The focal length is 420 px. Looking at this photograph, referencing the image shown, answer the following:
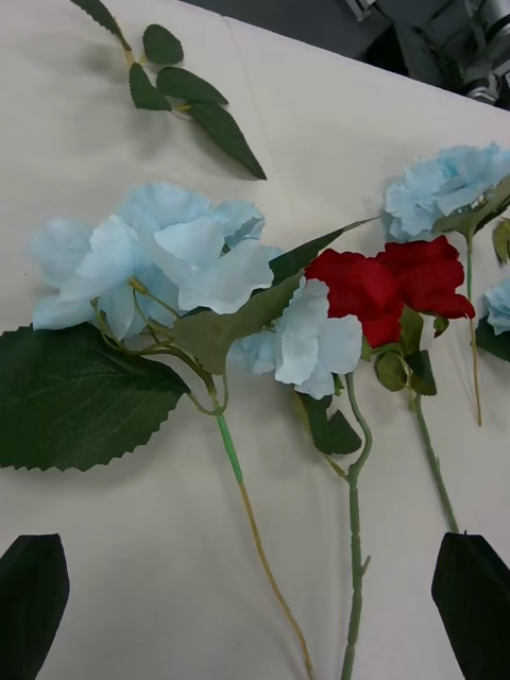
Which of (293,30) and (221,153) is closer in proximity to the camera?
(221,153)

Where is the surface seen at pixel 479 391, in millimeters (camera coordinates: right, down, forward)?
(248, 56, 453)

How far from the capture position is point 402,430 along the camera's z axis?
14.13 inches

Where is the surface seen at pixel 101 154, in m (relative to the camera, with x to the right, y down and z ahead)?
(-0.092, -0.113, 0.251)

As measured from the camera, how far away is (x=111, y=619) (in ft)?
0.65

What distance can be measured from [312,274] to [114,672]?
0.771 feet

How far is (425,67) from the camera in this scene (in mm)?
1982

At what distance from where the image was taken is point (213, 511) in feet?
0.79

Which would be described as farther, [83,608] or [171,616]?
[171,616]

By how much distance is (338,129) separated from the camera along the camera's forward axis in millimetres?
408

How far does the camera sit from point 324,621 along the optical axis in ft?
0.88

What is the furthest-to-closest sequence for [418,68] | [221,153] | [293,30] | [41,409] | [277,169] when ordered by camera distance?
[418,68] > [293,30] > [277,169] > [221,153] > [41,409]

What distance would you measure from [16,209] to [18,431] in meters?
0.12

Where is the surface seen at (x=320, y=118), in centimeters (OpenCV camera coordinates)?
(6.4, -21.2, 39.4)

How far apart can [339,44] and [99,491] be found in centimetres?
229.2

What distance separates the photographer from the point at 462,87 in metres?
1.93

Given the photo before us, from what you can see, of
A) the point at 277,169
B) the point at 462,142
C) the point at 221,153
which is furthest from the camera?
the point at 462,142

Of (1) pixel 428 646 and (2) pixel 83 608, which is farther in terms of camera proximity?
(1) pixel 428 646

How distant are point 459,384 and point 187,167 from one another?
34.2cm

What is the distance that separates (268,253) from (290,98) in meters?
0.29

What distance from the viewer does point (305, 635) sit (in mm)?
259

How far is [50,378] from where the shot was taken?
0.18m

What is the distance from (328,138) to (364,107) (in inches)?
3.72
